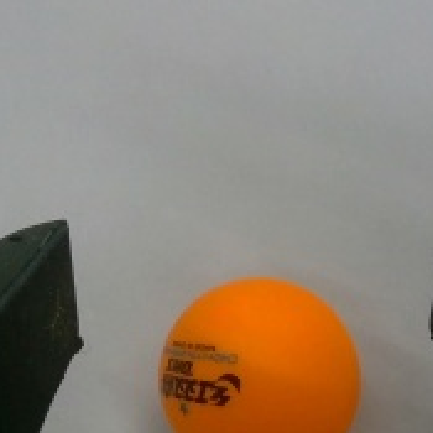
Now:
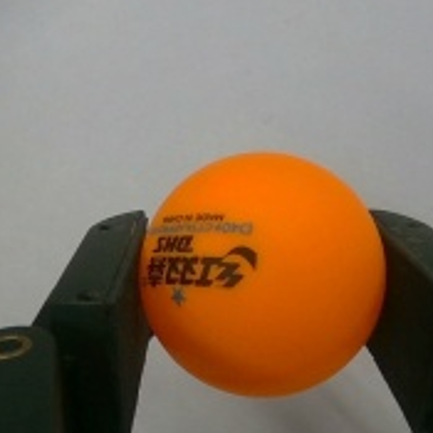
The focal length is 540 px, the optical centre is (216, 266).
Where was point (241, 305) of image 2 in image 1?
moved
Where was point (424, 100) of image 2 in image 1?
out of view
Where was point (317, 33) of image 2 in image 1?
out of view
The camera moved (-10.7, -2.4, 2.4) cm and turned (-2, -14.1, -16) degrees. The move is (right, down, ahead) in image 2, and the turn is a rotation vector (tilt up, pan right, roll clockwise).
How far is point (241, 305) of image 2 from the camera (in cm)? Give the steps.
Match in image 1: it moved, so can't triangulate
Estimated depth: about 7.4 cm
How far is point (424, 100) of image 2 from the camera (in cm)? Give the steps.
Match in image 1: out of view, so can't triangulate
Estimated depth: about 17.8 cm
